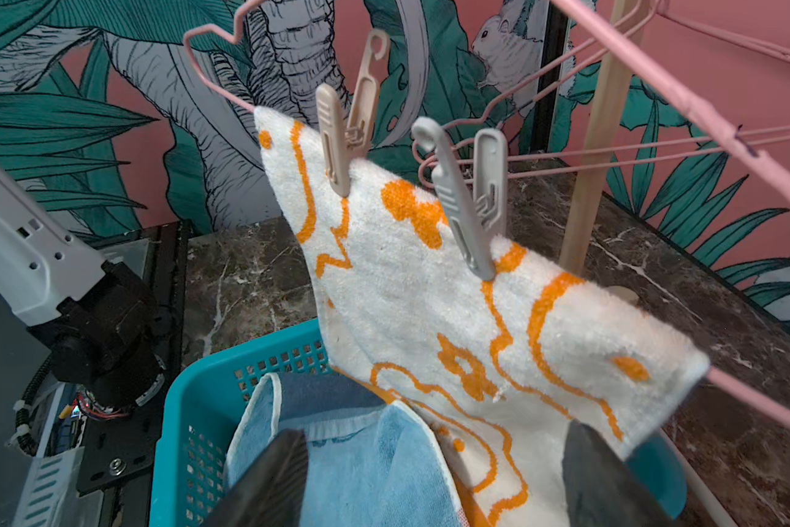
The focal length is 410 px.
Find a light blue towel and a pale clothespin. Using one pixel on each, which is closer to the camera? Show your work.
Light blue towel: pixel (382, 517), depth ≈ 29.3 cm
Pale clothespin: pixel (345, 136), depth ≈ 21.0 cm
Compare the depths: 21.0 < 29.3
Closer to the camera: pale clothespin
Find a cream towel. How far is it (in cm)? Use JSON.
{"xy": [521, 353], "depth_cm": 18.3}
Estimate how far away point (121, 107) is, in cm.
59.3
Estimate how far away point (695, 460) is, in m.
0.404
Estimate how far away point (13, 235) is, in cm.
32.3
